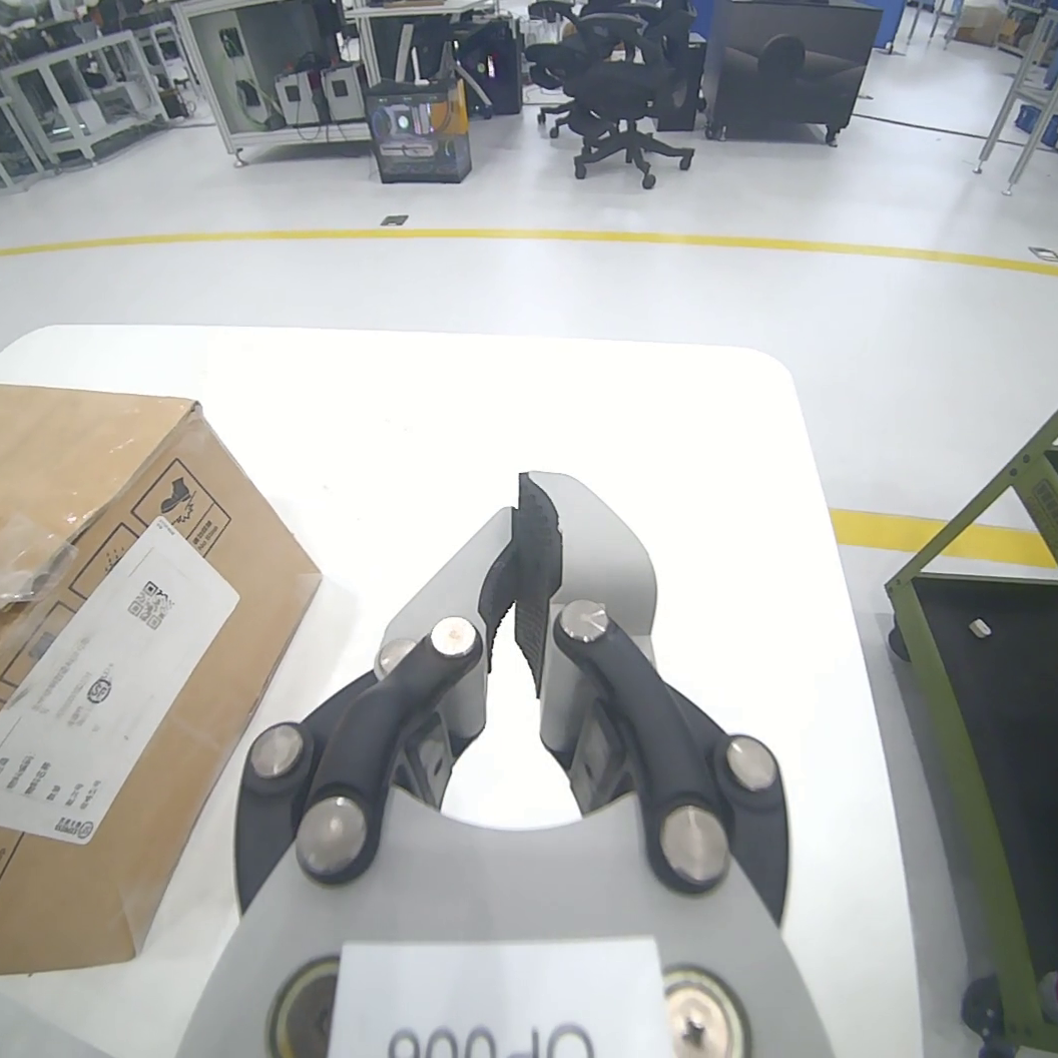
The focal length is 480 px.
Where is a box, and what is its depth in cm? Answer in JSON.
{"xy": [54, 501], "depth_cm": 20.1}
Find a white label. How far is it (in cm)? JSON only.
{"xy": [54, 758], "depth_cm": 18.3}
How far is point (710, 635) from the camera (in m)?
0.31
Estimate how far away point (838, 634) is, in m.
0.31
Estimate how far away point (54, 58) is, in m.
2.95
